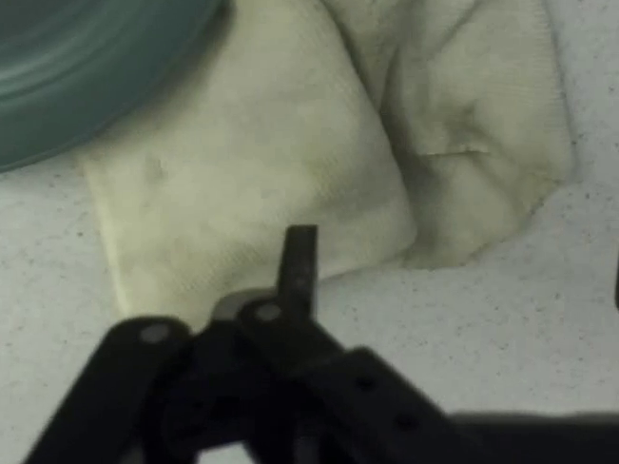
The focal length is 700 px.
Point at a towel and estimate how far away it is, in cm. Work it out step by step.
Position in the image: (357, 118)
Edges: (97, 138), (549, 30)
Size in pixels = √((549 − 97)² + (138 − 30)²) = 465 px
Physical size ≈ 16.4 cm
Depth = focal length × physical size ÷ size in pixels = 700 × 16.4 ÷ 465 = 24.7 cm
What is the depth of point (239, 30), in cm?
21.8
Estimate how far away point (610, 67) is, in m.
0.260
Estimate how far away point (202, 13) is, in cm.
21.8
